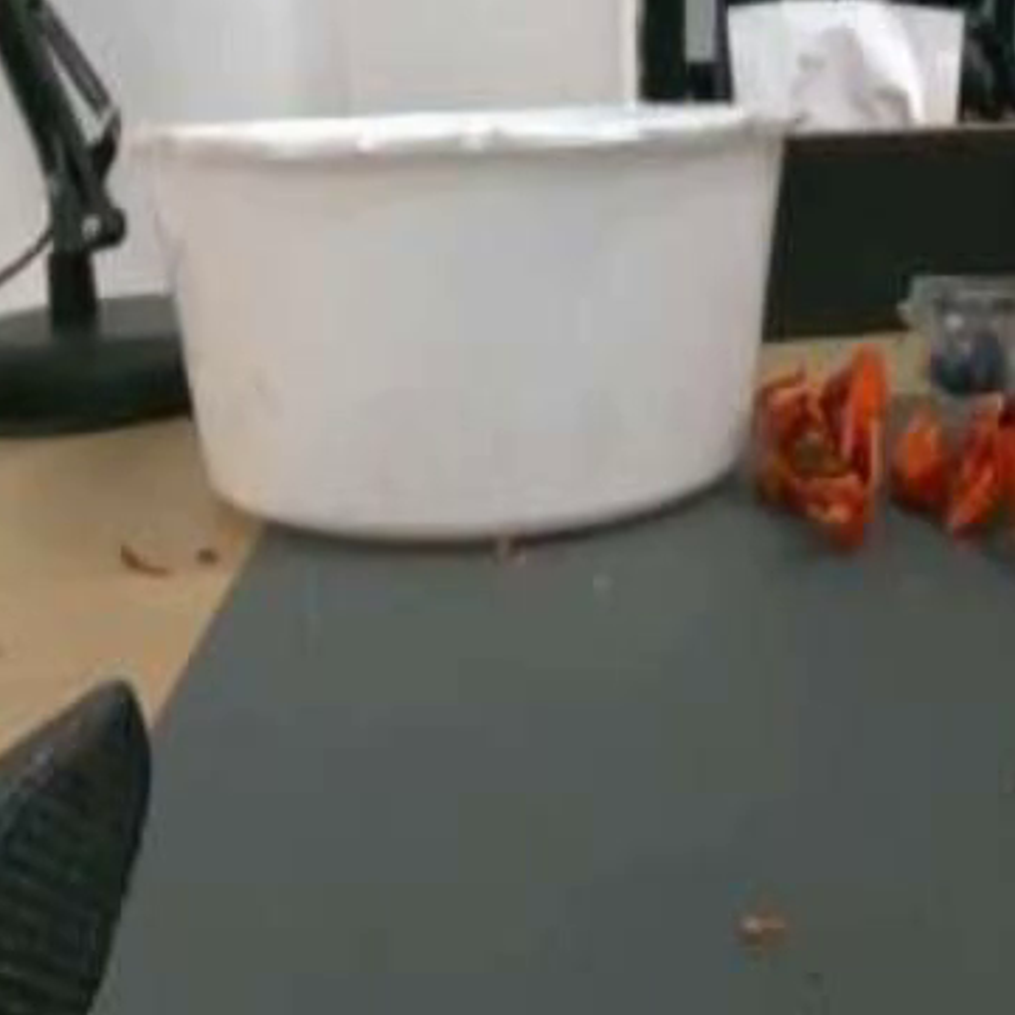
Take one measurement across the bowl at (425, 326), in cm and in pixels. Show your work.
Real span ≈ 18.2 cm
Edge pixels: (179, 336), (764, 313)
Span in the image = √((764 − 179)² + (336 − 313)²) = 585 px
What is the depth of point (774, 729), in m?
0.293
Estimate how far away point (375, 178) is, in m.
0.367
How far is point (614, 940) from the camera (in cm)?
22.5
